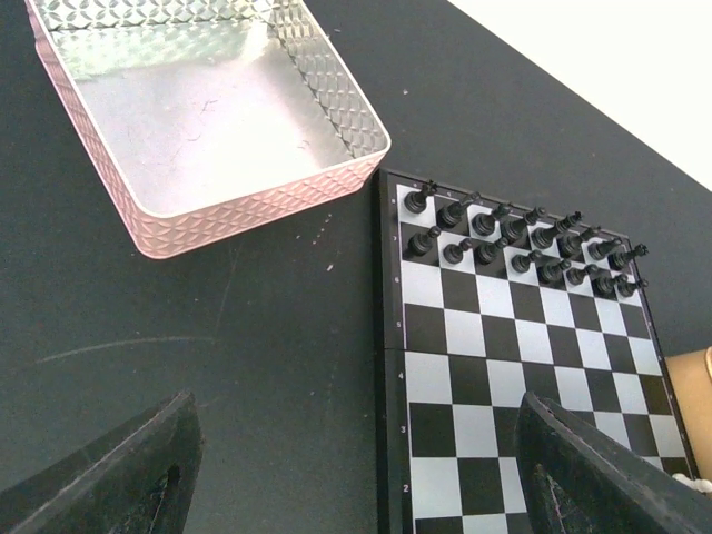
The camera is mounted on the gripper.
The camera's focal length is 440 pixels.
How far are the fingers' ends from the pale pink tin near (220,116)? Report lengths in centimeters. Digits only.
28.0

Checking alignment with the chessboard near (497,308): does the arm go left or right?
right

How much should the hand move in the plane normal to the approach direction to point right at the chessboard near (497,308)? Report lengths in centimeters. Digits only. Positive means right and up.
(10.0, -9.4)

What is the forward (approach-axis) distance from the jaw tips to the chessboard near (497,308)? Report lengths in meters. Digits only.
0.209

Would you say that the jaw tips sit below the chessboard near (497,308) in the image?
yes

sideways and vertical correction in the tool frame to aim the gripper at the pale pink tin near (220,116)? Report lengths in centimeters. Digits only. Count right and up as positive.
(-10.4, 3.6)

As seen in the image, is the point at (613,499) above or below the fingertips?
below

